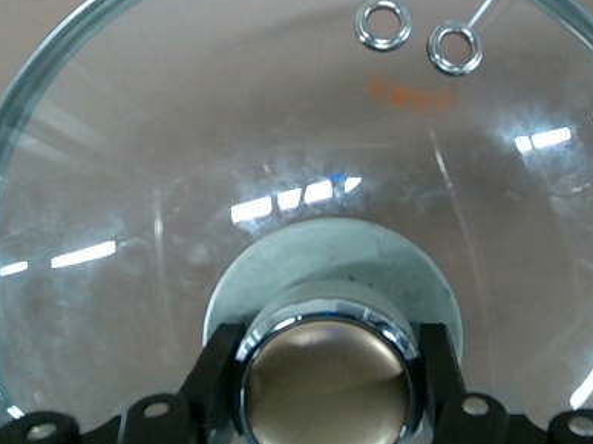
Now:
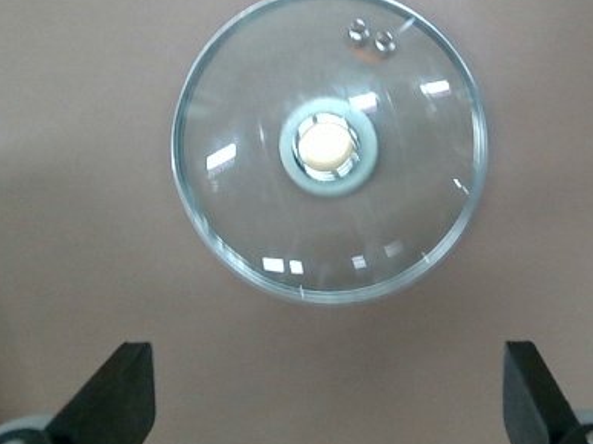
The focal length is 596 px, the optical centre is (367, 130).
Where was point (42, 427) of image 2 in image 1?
on the gripper
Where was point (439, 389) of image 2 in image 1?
hidden
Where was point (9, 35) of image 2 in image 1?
out of view
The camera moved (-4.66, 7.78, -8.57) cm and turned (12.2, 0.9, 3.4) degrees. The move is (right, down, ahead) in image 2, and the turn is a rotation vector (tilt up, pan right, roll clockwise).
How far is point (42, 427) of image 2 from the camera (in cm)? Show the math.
In image 1: it moves with the camera, so can't triangulate
Depth by eye ≈ 11.5 cm
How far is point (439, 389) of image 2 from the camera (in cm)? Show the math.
In image 1: hidden, so can't triangulate
Depth by eye ≈ 45.5 cm
